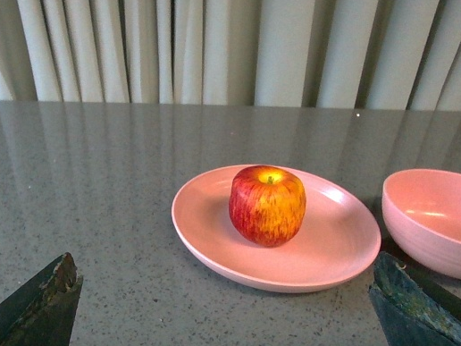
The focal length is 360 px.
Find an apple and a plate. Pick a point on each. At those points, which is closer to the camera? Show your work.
Apple: pixel (267, 206), depth ≈ 29.5 cm
Plate: pixel (330, 245), depth ≈ 33.3 cm
Compare the depths: 29.5 < 33.3
Closer to the camera: apple
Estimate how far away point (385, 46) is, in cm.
66.1
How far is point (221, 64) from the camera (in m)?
0.68
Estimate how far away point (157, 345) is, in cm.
24.3
